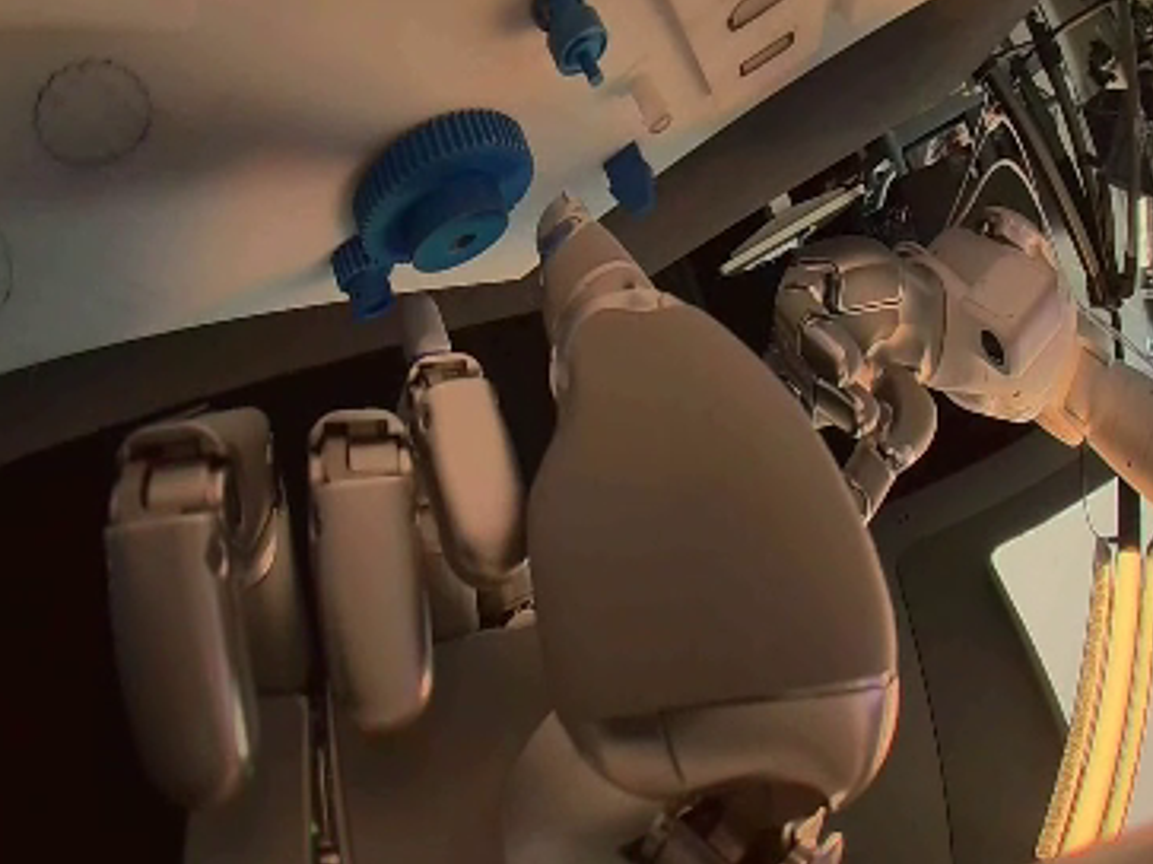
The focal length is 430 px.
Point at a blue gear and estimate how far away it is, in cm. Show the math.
Position in the image: (446, 185)
Endpoints: (361, 234), (529, 150)
Span in pixels = √((529 - 361)² + (234 - 150)²) = 188 px
Real span ≈ 5.6 cm
Depth = focal length · real span / span in pixels = 430 · 5.6 / 188 = 12.8 cm
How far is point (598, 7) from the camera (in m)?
0.096
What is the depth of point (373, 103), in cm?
9.3
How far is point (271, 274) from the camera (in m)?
0.133
